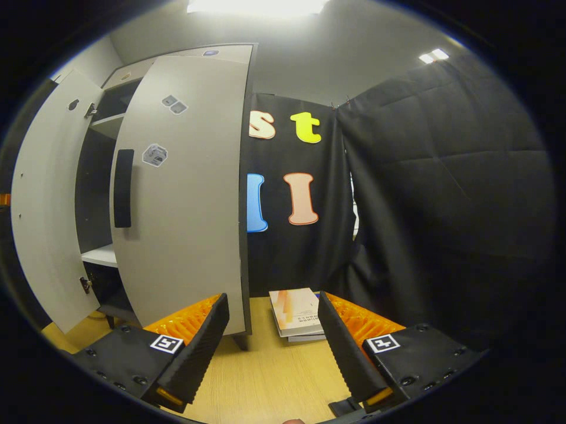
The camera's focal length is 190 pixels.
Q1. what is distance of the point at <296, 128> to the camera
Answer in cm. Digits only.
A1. 109.3

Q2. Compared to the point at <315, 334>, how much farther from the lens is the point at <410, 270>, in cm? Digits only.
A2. 16.9

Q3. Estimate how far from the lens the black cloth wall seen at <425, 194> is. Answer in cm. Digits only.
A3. 60.8

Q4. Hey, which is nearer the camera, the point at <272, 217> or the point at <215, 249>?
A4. point at <215, 249>

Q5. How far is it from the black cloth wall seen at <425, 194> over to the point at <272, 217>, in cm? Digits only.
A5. 74.0

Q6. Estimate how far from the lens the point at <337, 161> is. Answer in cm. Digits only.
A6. 112.4

